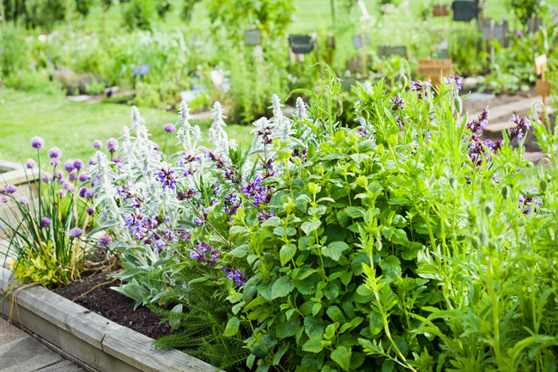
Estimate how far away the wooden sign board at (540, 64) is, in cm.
473.0
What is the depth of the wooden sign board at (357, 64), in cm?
674.0
